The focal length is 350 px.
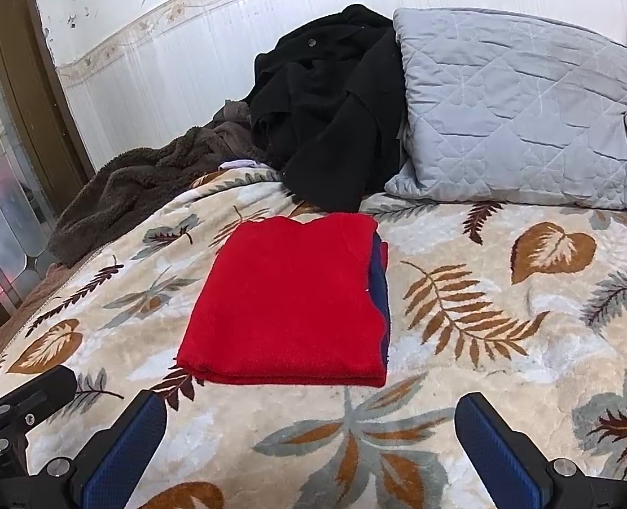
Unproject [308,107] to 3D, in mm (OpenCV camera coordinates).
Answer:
(-8, -264, 585)

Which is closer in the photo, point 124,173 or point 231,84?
point 124,173

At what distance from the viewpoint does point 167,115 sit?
1.028 meters

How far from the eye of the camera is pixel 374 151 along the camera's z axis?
53.7cm

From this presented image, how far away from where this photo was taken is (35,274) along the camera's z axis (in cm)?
87.6

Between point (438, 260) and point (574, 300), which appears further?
point (438, 260)

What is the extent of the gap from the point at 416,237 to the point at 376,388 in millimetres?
247

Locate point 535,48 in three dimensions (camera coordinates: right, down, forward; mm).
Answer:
(380, -370, 431)

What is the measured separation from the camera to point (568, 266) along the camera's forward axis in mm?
354

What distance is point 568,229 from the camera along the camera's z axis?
415 millimetres

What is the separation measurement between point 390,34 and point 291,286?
0.551 metres

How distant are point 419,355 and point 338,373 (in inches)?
3.29

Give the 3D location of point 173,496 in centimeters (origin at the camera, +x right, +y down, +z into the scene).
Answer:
(-11.5, 19.3, 21.4)

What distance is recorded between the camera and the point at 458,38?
1.538 feet

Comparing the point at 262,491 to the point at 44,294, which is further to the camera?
the point at 44,294

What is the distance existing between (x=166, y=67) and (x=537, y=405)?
1.204m

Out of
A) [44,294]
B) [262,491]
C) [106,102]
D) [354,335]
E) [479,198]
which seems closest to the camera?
[262,491]

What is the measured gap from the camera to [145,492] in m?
0.218

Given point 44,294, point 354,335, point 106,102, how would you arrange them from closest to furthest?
point 354,335
point 44,294
point 106,102

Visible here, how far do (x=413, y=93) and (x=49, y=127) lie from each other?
117.3cm

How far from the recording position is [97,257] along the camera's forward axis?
2.108ft

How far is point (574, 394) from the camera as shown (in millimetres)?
213

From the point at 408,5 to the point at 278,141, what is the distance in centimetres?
51.2
